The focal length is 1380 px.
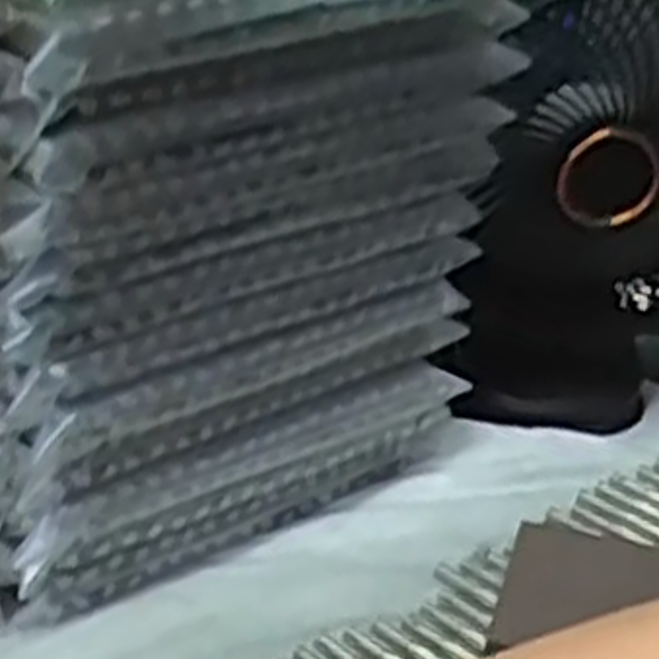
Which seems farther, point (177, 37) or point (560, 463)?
point (560, 463)

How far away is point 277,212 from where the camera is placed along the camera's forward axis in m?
0.443

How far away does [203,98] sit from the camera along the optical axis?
1.348 feet

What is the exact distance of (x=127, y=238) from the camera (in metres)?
0.406

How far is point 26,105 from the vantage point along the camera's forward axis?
374mm

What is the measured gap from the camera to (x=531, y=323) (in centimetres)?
57.6

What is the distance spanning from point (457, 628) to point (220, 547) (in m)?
0.094

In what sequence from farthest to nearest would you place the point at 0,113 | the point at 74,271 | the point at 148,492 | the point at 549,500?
the point at 549,500 → the point at 148,492 → the point at 74,271 → the point at 0,113

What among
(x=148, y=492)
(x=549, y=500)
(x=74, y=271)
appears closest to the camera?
(x=74, y=271)

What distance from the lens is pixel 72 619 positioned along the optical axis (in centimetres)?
46.0

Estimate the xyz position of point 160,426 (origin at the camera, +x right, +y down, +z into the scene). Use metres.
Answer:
(-0.056, 0.032, 0.452)

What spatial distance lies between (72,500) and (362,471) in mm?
137

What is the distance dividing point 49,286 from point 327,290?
111 millimetres

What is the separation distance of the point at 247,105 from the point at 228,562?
169 millimetres

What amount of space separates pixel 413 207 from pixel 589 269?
0.124m

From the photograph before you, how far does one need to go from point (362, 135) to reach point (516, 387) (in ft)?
0.553

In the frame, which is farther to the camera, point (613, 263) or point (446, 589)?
point (613, 263)

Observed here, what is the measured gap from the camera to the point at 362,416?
0.507 m

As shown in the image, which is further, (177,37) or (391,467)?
(391,467)

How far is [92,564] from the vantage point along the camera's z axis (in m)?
0.462

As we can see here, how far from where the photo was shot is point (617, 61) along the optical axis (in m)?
0.529

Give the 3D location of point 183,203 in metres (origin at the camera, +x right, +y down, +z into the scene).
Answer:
(-0.044, -0.038, 0.415)

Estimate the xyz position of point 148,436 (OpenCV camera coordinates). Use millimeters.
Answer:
(-60, 35, 453)
